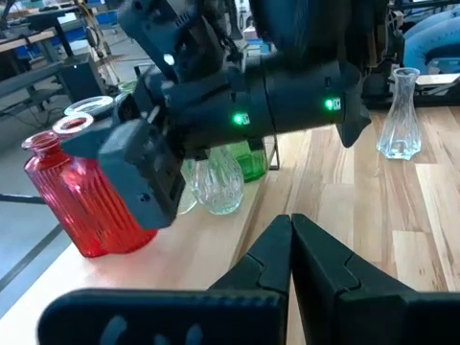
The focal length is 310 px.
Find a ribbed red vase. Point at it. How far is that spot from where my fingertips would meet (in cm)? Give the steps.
Where the fingertips would meet: pixel (293, 229), depth ≈ 11.0 cm
Ribbed red vase: pixel (44, 167), depth ≈ 27.3 cm
Forward = object depth - fingertip depth = 27.3 - 11.0 = 16.3 cm
Right of the fingertips ≈ -20.6 cm
Down from the fingertips ≈ -2.6 cm
Straight-line distance = sqrt(forward^2 + right^2 + down^2) = sqrt(16.3^2 + (-20.6)^2 + (-2.6)^2) = 26.4 cm
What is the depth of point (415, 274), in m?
0.31
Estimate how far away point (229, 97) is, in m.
0.19
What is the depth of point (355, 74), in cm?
19.1
